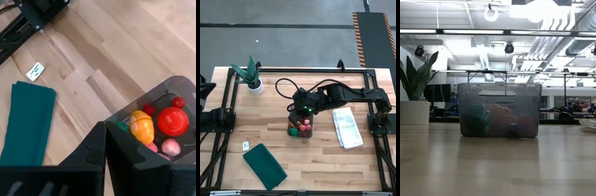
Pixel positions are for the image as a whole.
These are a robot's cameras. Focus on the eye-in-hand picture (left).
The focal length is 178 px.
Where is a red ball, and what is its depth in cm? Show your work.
Pixel: (172, 121)
Edge pixels: (172, 106), (172, 136)
Span in pixels = 136 - 106 = 30 px
Actual span: about 5.4 cm
Distance = focal length * actual span / span in pixels = 178 * 5.4 / 30 = 32.0 cm
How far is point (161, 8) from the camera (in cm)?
41.9
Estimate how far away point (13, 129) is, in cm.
45.9
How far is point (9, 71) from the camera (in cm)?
51.7
